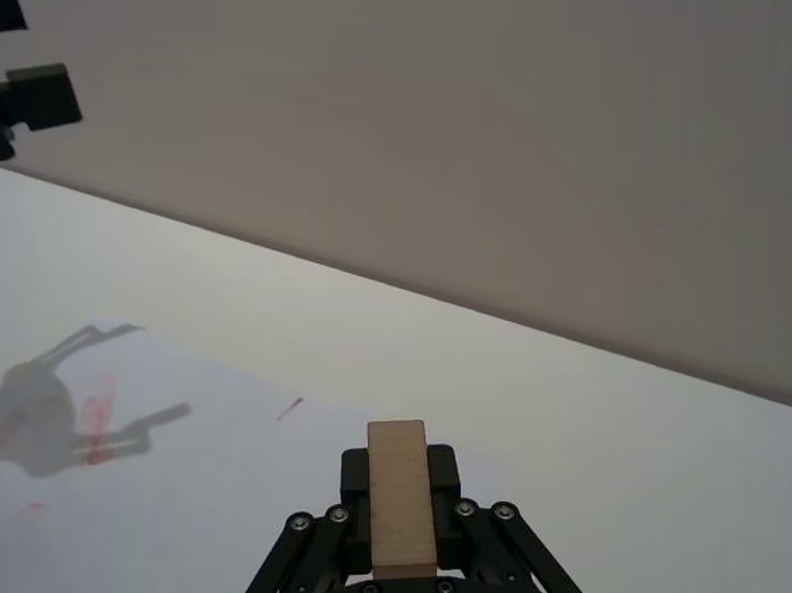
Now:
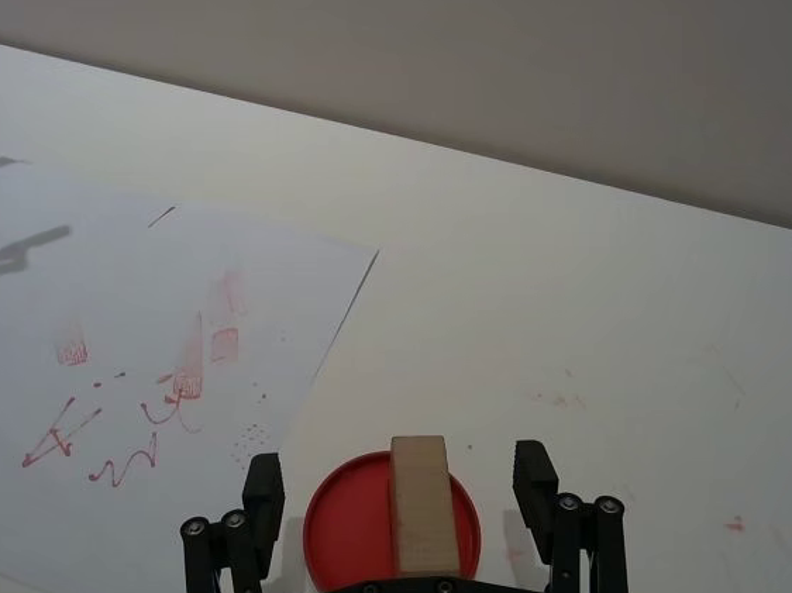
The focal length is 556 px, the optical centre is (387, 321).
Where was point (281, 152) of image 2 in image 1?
[393, 334]
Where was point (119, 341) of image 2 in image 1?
[245, 542]
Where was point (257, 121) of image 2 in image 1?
[367, 299]
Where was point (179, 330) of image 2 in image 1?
hidden
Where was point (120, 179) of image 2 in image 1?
[240, 356]
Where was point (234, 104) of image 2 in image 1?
[344, 279]
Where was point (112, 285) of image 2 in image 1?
[236, 475]
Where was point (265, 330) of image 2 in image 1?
hidden
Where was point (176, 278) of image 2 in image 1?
[300, 471]
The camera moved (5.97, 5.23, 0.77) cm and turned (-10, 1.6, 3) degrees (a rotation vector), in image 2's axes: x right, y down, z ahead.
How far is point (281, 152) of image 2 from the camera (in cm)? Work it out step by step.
Match in image 1: (393, 334)
Lens distortion: small
Corrected for the turn = (393, 334) rotated by (10, -1.6, -3) degrees = (376, 236)
Shift in x = 376 - 281 = 95 px
Pixels from centre = 376 - 387 = -11 px
Depth = (focal length · move right - pixels from centre · move ahead) / shift = (556 · 5.97 - (-11) · 0.77) / 95 = (3319.32 - (-8.47)) / 95 = 3327.79 / 95 = 35.0 cm
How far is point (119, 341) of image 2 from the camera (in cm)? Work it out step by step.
Match in image 1: (245, 542)
Lens distortion: small
Corrected for the turn = (245, 542) rotated by (10, -1.6, -3) degrees = (245, 444)
Shift in x = 245 - 119 = 126 px
Pixels from centre = 245 - 387 = -142 px
Depth = (focal length · move right - pixels from centre · move ahead) / shift = (556 · 5.97 - (-142) · 0.77) / 126 = (3319.32 - (-109.34)) / 126 = 3428.66 / 126 = 27.2 cm
